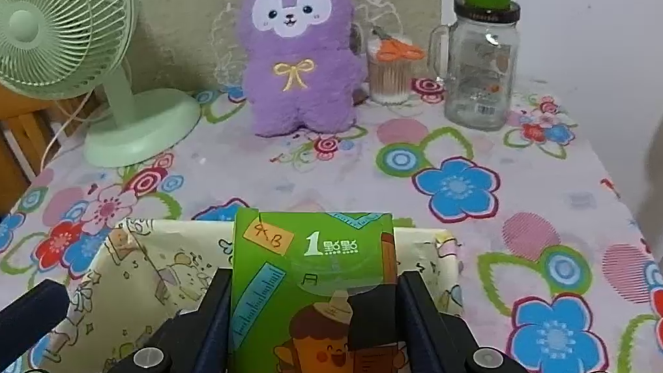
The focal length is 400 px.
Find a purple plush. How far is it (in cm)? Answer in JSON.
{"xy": [304, 72], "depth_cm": 42.1}
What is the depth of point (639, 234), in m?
0.28
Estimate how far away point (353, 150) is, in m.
0.42
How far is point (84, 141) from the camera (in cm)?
51.9
